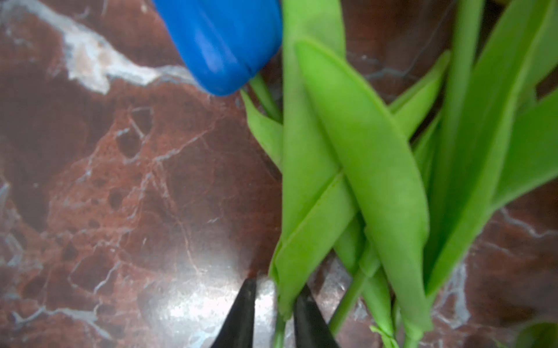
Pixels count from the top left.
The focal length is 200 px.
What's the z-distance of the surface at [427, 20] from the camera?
Approx. 77 mm.
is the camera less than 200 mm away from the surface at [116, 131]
Yes.
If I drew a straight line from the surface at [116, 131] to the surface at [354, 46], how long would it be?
Approx. 107 mm.
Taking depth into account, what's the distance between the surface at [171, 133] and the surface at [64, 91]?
Approx. 48 mm.
